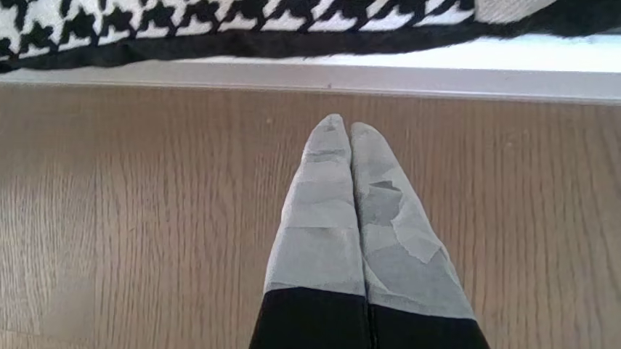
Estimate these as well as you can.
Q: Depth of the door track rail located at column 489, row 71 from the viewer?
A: The range from the camera to the door track rail located at column 489, row 71 is 0.247 m.
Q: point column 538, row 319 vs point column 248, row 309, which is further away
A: Of point column 538, row 319 and point column 248, row 309, the more distant from the viewpoint is point column 248, row 309.
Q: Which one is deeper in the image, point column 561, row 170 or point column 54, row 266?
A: Comparing point column 54, row 266 with point column 561, row 170, the object at greater depth is point column 54, row 266.
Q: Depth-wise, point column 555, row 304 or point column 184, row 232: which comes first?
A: Comparing point column 555, row 304 and point column 184, row 232, the smaller distance from the camera belongs to point column 555, row 304.
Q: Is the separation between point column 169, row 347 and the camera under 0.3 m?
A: Nope
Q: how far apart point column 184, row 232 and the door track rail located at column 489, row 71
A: From point column 184, row 232 to the door track rail located at column 489, row 71 it is 0.249 m.
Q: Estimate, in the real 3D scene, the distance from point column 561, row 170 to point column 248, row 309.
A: The straight-line distance between point column 561, row 170 and point column 248, row 309 is 0.238 m.
